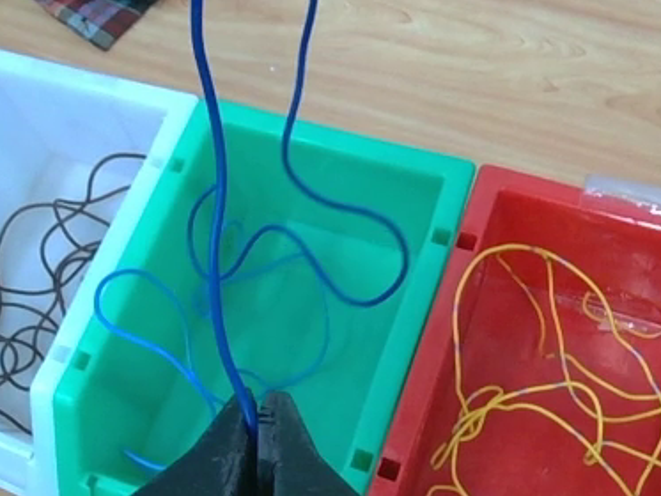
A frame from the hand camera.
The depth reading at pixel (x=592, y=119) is 39.6 centimeters.
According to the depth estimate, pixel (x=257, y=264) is 37.7 centimeters from the camera.
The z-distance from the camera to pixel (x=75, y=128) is 37.8 centimeters.
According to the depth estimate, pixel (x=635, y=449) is 31.8 centimeters from the camera.
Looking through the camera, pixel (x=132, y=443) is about 32.3 centimeters away.
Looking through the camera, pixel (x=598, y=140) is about 39.0 centimeters away.
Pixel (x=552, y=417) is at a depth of 32.8 centimeters.
